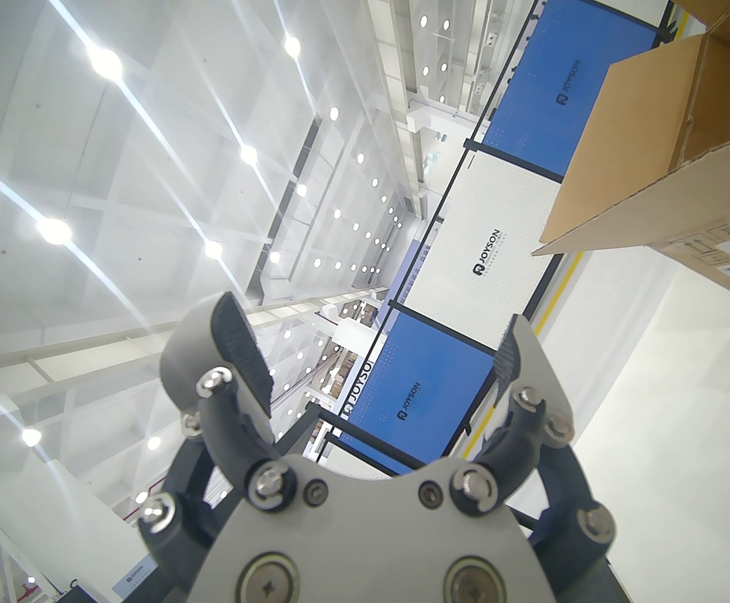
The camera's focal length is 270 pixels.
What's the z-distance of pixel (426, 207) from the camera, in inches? Roughly 538.7 inches.
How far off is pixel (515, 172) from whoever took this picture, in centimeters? Depth: 212.2 centimeters.
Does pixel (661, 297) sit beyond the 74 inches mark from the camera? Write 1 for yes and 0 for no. 0
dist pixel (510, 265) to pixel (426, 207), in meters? Roughly 12.410 meters in a straight line.
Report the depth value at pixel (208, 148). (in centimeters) 679.9 centimeters or so.
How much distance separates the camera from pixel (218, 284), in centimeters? 955.3 centimeters.
